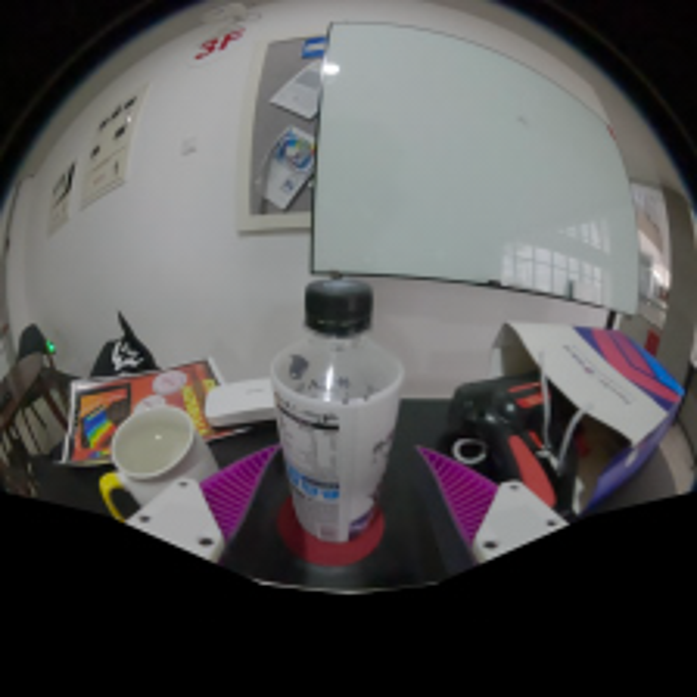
how far between the spot at x=446, y=322 and the spot at x=505, y=172
Use meters. Leave out the unit.
Answer: 0.684
whether the spot at x=259, y=555 is farther from the viewer than the spot at x=505, y=172
(Y/N)
Answer: N
Do you think the spot at x=203, y=272 or the spot at x=318, y=154 is closer to the camera?
Answer: spot at x=318, y=154
In this picture, how far from the camera is the spot at x=378, y=471? Use meters. Leave out the unit.
Answer: 0.141
Tell me how far into the scene the spot at x=322, y=340 sits, measured from the camera. Use meters. Leave out the unit.
Answer: 0.115
What's the depth to the spot at x=446, y=322? Use meters. Leave out the unit.
Answer: 1.075
